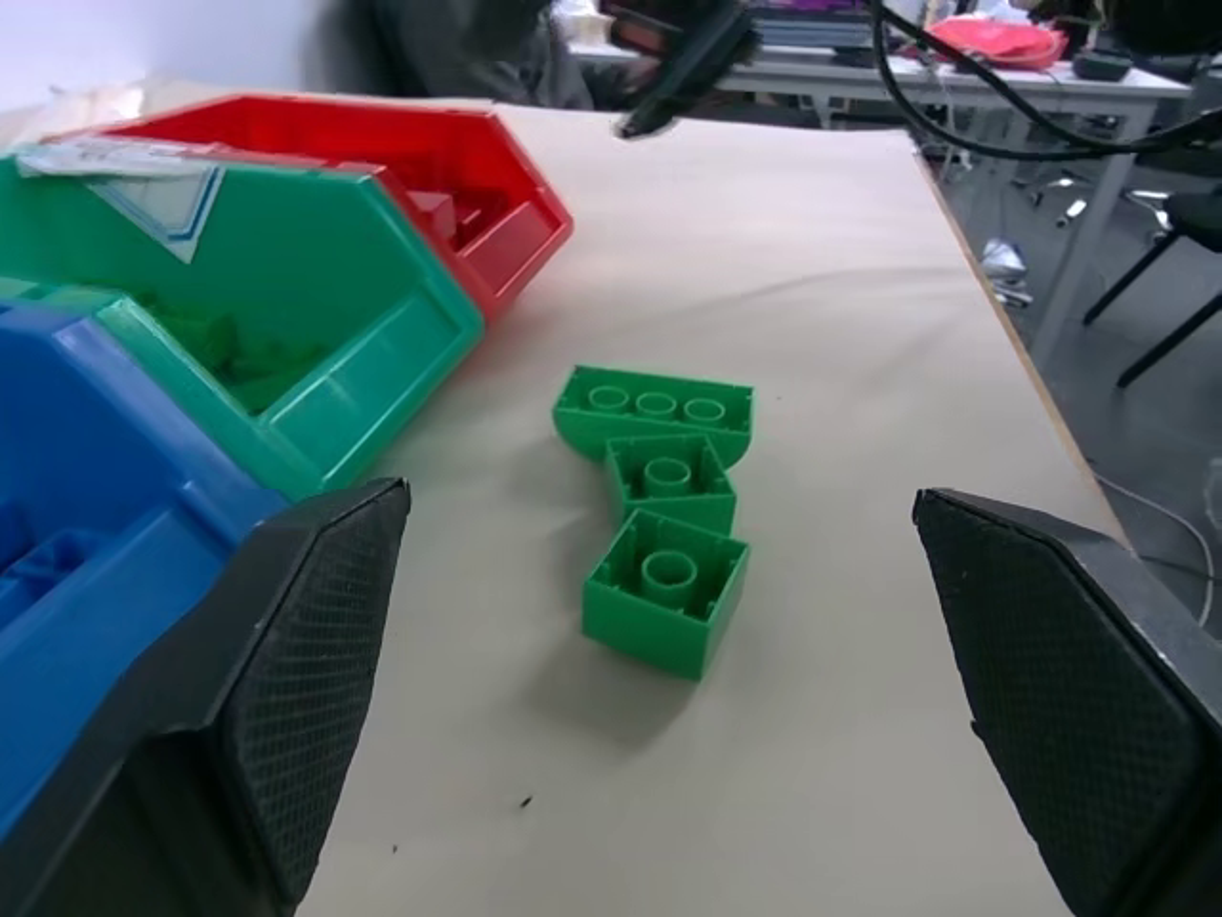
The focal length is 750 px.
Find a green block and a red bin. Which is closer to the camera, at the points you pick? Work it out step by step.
Green block: pixel (659, 600), depth ~ 17.7 cm
Red bin: pixel (455, 170), depth ~ 36.2 cm
Compare the depths: 17.7 < 36.2
Closer: green block
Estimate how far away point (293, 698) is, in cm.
6.6
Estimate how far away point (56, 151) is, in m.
0.269
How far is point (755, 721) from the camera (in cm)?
17.1
